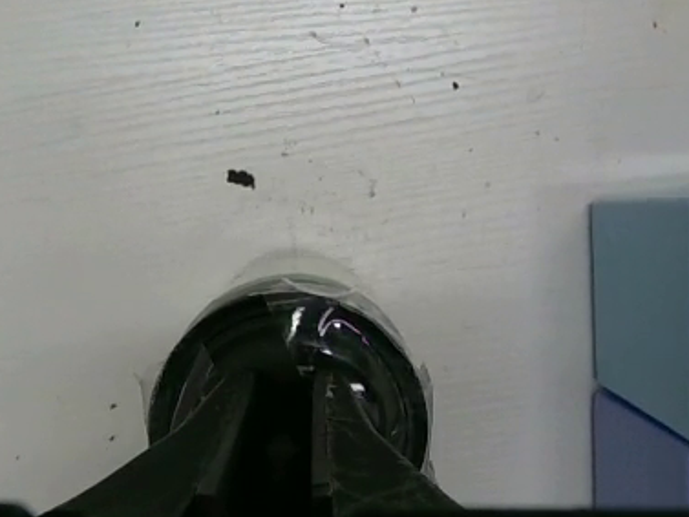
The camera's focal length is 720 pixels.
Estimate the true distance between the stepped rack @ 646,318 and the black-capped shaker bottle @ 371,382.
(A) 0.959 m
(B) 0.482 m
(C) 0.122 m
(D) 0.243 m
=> C
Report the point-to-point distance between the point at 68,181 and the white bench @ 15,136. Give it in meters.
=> 0.025 m
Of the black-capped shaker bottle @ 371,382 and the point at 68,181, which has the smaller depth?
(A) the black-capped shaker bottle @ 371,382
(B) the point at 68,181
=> A
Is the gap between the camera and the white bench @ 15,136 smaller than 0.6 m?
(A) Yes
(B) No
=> A
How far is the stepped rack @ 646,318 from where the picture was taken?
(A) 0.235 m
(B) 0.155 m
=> A
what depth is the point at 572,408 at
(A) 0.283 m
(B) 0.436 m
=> A
